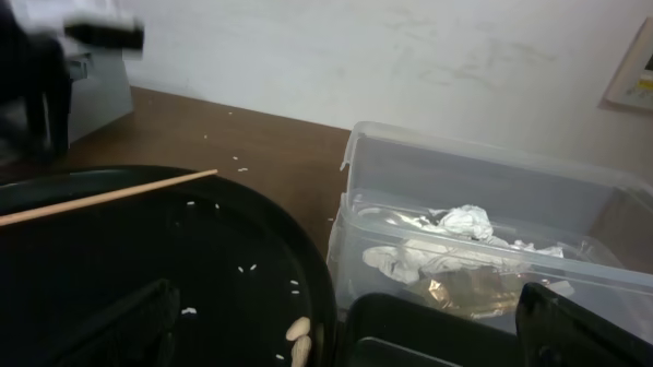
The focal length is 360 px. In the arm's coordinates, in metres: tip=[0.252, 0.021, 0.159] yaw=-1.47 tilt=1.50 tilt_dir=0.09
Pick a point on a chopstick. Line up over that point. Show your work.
Chopstick: at (95, 199)
Spot straight below the gripper: below the image
Gap right in the image ~ -0.229 m
Gap up in the image ~ 0.224 m
Image right, in the arm's axes = (cos(yaw), sin(yaw)) = (cos(-1.47), sin(-1.47)) = (0.101, -0.995)
Image up, in the arm's axes = (-sin(yaw), cos(yaw)) = (0.995, 0.101)
Move = gap right * image right + gap up * image up = -0.229 * (0.101, -0.995) + 0.224 * (0.995, 0.101) = (0.200, 0.250) m
Target = tip + move = (0.252, 0.021) + (0.200, 0.250) = (0.452, 0.271) m
Distance to move = sqrt(0.200**2 + 0.250**2) = 0.320 m
Lined up before moving (within 0.02 m)? 0.320 >= 0.02, so no
